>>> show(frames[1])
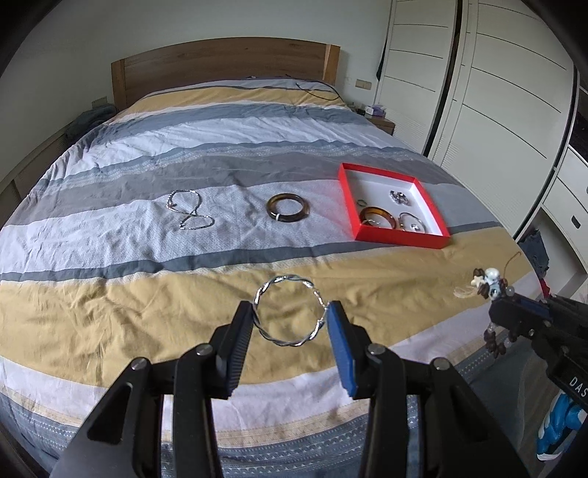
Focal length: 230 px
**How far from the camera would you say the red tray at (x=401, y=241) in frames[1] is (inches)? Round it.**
Somewhere near 14 inches.

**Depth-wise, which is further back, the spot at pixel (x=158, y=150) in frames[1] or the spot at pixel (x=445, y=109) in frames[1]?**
The spot at pixel (x=445, y=109) in frames[1].

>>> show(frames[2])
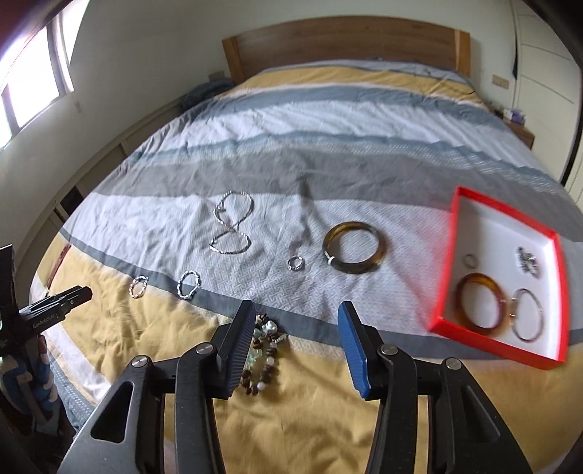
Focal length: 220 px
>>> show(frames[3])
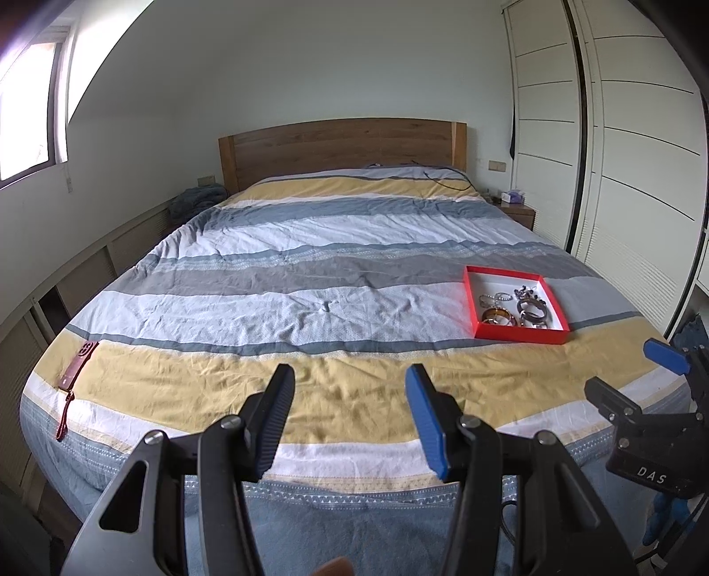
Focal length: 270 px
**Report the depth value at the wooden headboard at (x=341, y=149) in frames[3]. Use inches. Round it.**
Roughly 67 inches.

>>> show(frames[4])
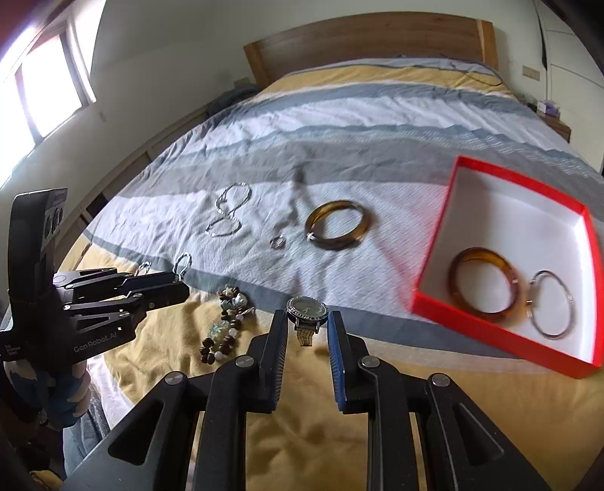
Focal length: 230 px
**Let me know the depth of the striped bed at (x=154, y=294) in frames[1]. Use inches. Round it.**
Estimated at 10 inches.

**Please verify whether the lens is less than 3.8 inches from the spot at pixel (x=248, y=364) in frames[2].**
no

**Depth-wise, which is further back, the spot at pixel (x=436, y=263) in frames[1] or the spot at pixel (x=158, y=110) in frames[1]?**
The spot at pixel (x=158, y=110) in frames[1] is further away.

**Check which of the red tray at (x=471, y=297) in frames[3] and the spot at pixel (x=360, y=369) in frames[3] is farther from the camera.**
That would be the red tray at (x=471, y=297) in frames[3].

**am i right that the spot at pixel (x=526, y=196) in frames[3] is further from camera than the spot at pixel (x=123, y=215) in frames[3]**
yes

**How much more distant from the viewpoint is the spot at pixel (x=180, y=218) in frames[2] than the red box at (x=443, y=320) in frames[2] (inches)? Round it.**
Close to 8 inches.

